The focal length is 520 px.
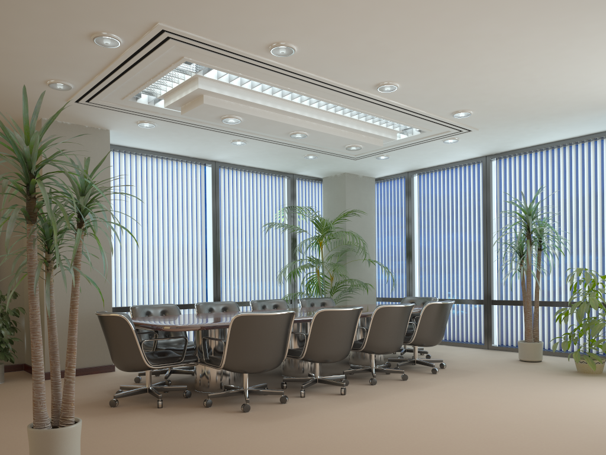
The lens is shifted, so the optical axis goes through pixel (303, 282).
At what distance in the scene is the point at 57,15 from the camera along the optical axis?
3750mm

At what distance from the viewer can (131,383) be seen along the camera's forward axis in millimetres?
5822

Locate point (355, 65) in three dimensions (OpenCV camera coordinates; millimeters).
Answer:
(475, -1950, 4682)

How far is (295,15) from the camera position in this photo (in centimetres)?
379

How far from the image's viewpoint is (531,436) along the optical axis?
3688mm

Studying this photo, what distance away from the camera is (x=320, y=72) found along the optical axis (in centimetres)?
483

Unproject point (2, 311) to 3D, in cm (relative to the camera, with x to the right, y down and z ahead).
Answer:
(-326, 31, 565)

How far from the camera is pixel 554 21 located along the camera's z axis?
12.8ft

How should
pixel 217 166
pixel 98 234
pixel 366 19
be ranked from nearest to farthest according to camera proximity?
pixel 366 19, pixel 98 234, pixel 217 166

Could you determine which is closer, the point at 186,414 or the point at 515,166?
the point at 186,414

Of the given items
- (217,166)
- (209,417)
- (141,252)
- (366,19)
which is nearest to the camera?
(366,19)

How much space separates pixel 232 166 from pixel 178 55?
411cm

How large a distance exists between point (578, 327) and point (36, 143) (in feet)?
20.3

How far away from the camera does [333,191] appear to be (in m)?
9.58

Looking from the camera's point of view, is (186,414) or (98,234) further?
(98,234)

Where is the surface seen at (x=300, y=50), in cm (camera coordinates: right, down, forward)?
(-2, -194, 436)

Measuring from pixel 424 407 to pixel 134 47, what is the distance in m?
3.86

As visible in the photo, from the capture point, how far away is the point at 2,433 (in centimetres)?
392

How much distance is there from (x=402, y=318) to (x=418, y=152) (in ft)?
11.1

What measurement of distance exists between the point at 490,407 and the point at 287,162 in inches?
210

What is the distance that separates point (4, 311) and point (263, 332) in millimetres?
4067

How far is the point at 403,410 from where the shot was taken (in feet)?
14.6

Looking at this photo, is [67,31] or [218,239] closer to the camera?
[67,31]
